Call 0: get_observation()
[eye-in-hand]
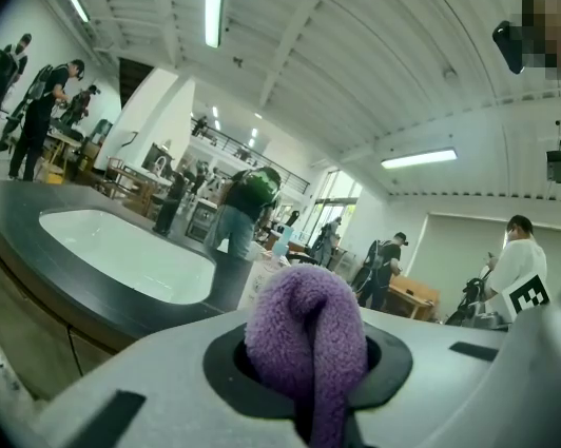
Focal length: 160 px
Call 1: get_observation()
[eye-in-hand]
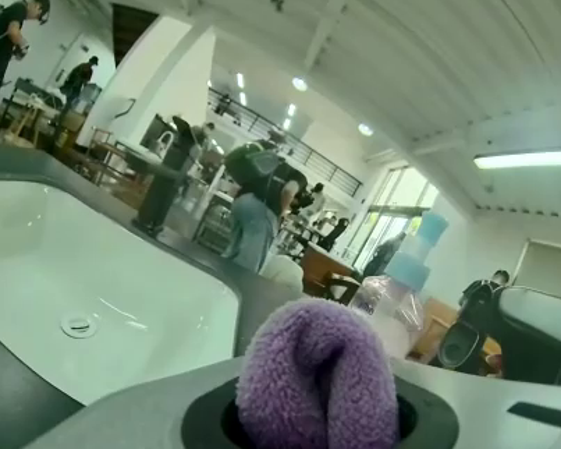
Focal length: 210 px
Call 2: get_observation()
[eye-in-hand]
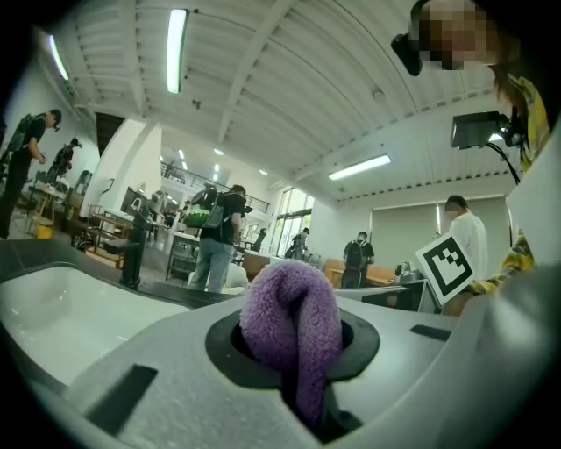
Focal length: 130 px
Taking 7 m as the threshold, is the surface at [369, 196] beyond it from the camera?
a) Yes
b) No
b)
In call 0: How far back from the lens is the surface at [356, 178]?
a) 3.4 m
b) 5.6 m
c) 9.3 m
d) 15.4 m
a)
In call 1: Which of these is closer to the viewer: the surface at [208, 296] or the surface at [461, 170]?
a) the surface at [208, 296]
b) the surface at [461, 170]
a)
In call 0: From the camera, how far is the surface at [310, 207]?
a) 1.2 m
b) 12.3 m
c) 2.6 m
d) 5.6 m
d)
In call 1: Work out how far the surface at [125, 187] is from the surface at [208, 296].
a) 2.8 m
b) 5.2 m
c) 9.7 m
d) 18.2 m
a)
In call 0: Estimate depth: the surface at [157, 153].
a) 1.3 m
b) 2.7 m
b)
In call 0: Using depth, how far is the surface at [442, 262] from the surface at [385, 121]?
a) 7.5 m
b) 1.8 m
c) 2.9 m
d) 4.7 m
c)
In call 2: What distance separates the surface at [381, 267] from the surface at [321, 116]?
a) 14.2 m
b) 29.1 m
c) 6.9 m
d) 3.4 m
d)
